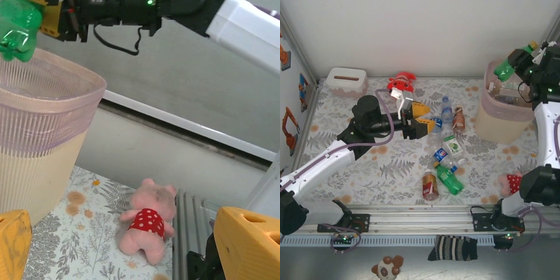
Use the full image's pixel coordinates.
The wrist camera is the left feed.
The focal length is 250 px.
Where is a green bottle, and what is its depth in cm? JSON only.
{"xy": [14, 31], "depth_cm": 33.8}
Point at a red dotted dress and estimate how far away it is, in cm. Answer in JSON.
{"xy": [150, 219], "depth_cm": 52.9}
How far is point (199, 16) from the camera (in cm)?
30.6
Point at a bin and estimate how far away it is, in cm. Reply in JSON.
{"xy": [7, 154], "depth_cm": 36.9}
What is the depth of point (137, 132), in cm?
79.6
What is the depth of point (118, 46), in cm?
68.6
